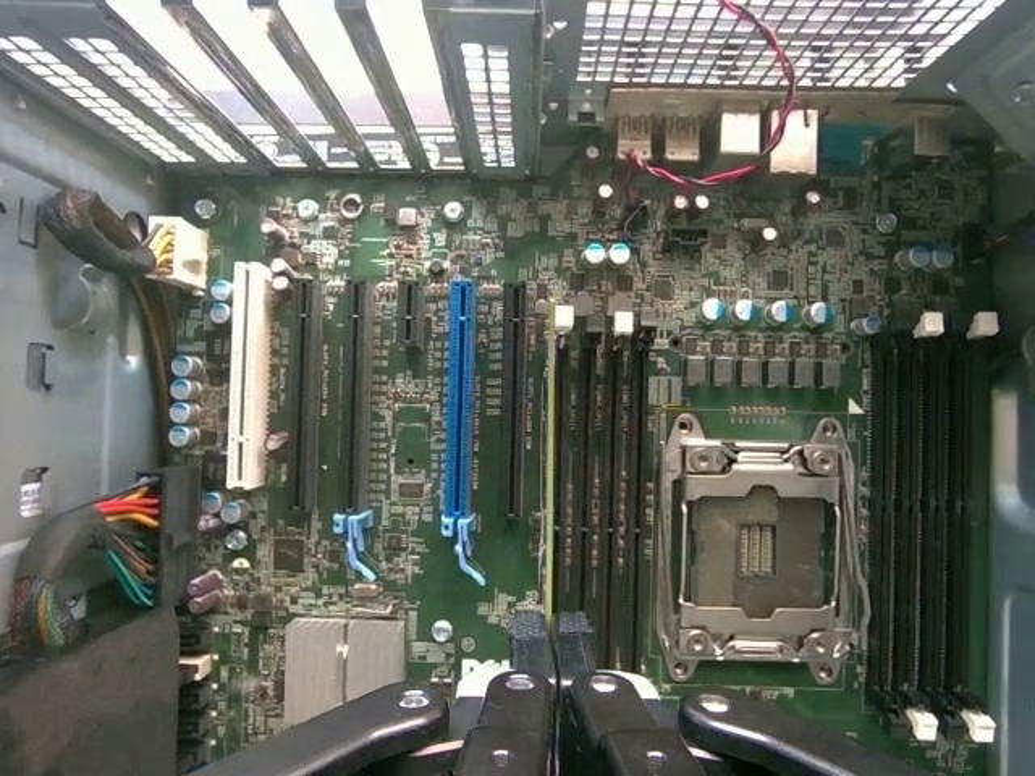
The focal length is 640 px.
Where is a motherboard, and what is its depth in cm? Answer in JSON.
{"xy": [655, 408], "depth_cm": 25.1}
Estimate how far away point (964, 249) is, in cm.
25.0
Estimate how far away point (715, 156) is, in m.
0.230
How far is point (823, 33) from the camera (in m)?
0.185
